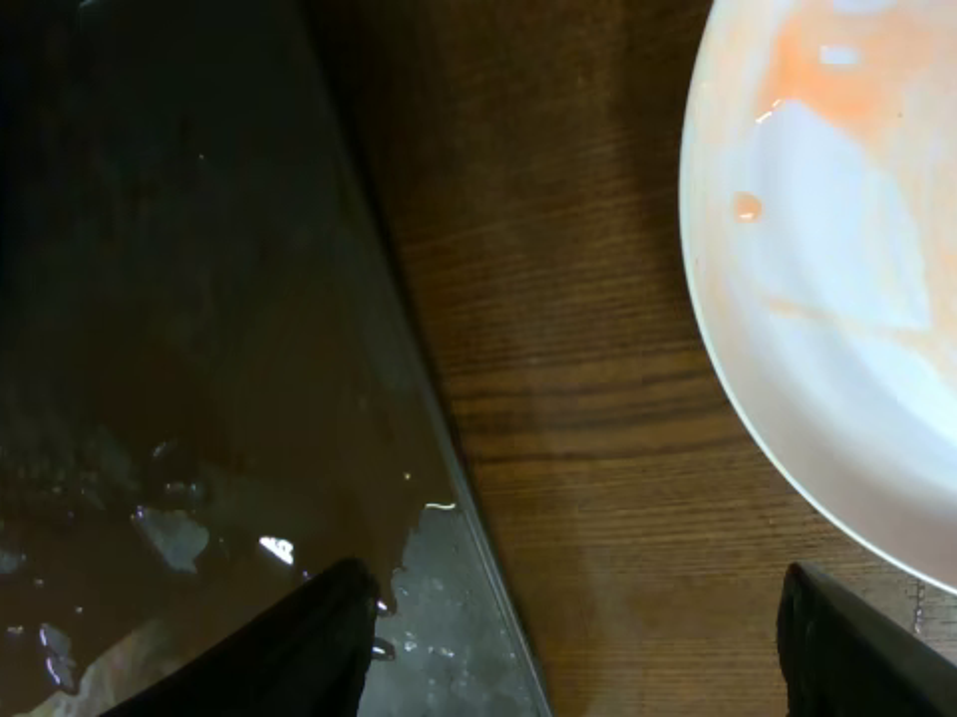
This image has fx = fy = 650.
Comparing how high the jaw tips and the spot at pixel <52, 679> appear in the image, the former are higher.
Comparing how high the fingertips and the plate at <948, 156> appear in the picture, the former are lower.
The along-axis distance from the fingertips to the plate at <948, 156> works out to 6.5 cm.
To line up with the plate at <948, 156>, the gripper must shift right.
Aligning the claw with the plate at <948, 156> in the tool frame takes 7.7 cm to the right and 5.4 cm up.
